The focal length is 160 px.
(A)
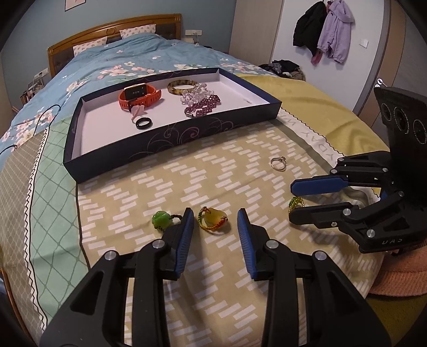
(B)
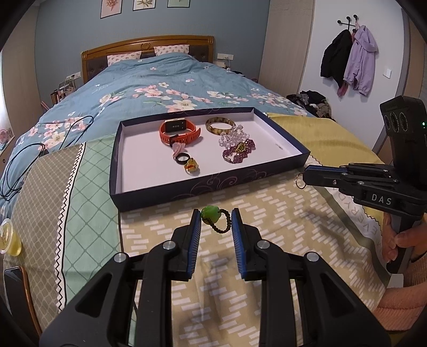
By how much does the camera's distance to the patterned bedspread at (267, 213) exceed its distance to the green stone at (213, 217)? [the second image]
~2.6in
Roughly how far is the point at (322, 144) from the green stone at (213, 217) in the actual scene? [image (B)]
~14.1in
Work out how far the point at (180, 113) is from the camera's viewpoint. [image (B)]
~12.2in
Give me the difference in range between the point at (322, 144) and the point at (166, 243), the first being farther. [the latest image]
~10.2in
